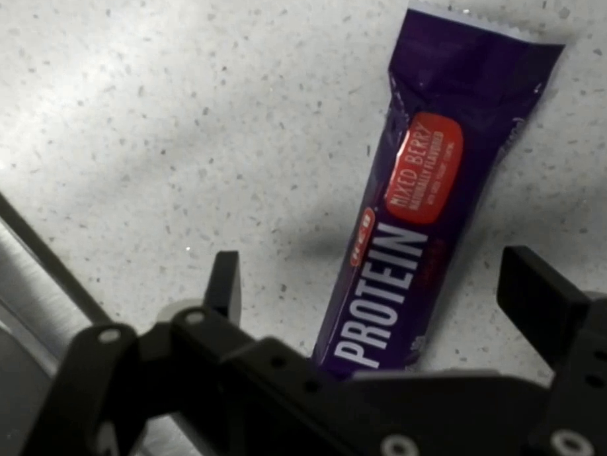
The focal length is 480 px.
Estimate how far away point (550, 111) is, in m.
0.162
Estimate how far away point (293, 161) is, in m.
0.178
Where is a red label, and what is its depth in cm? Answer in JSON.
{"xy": [431, 149], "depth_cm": 15.3}
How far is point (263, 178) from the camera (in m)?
0.181
